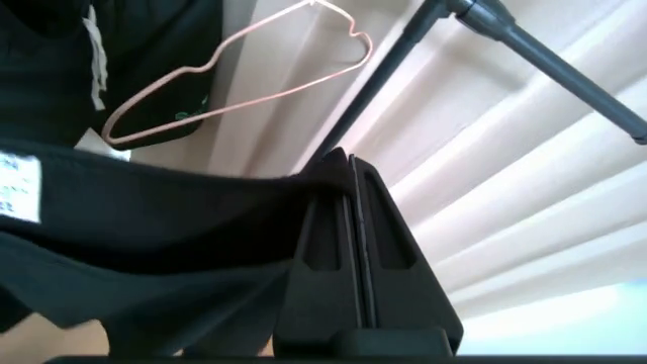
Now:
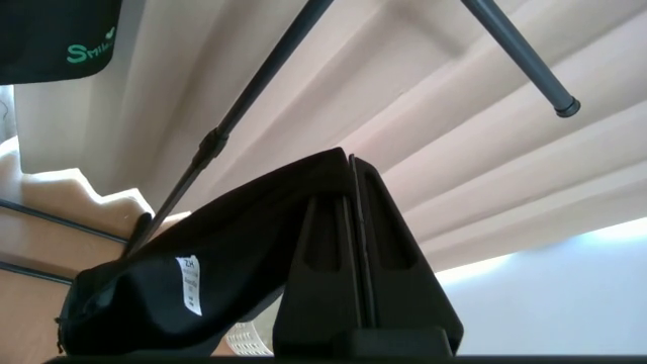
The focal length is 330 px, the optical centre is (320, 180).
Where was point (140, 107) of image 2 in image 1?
[225, 159]
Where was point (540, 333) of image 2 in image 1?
out of view
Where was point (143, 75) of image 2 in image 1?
[229, 132]
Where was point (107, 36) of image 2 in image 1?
[203, 102]
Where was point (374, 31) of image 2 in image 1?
[432, 75]
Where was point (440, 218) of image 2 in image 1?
[517, 249]
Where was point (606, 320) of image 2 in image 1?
out of view
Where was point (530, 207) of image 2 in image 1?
[622, 234]
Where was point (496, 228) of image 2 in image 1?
[584, 257]
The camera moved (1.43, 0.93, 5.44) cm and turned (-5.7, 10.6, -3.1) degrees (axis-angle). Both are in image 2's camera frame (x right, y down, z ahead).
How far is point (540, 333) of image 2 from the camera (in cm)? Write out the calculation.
Same point in image 1: out of view, so can't triangulate
Estimated depth ≈ 87.2 cm
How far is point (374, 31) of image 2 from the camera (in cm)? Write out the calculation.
Same point in image 1: (432, 75)
Lens distortion: small
Corrected for the turn = (432, 75) rotated by (5.7, -10.6, 3.1) degrees = (376, 48)
Parallax in y = 48 − 31 = 17 px
Pixels from centre = 48 − 180 = -132 px
Depth = (focal length × move down − pixels from centre × move ahead) ÷ parallax = (330 × 0.93 − (-132) × 5.44) ÷ 17 = (306.9 − (-718.08)) ÷ 17 = 1024.98 ÷ 17 = 60.3 cm
